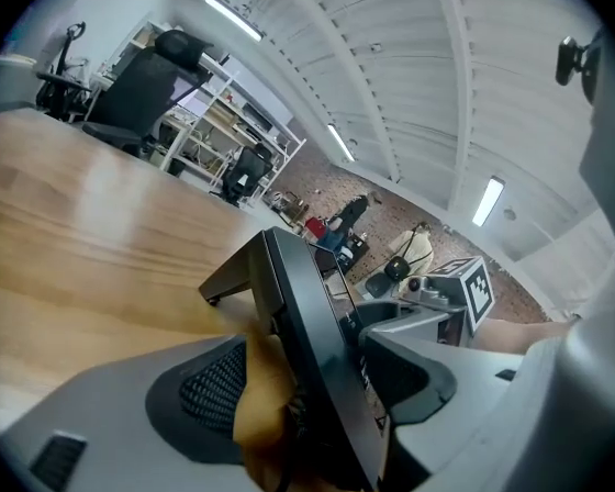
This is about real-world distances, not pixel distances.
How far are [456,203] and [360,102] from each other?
267.0 centimetres

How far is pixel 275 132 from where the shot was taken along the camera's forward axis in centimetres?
466.1

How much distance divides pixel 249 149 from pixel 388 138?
101.68 inches

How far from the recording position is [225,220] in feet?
1.014

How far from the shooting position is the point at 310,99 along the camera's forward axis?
118.78 inches

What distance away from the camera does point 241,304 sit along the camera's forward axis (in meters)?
0.175

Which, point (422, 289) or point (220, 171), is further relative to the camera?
point (220, 171)

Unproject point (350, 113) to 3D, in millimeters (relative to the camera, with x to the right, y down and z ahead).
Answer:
(885, -2754, 2848)

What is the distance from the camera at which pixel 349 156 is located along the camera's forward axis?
12.743 feet

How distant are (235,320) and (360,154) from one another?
5.017 meters

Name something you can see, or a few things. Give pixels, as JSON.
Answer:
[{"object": "telephone", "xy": [311, 334]}]

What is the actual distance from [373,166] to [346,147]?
103.7cm

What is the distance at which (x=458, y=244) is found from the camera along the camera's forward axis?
2.586 m

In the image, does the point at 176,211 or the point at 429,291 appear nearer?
the point at 429,291

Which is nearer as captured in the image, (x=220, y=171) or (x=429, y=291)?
(x=429, y=291)

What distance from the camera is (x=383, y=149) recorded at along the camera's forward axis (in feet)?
9.624

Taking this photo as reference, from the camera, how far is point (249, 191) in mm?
2510

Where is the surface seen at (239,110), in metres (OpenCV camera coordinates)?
(-1.239, -2.483, 2.422)
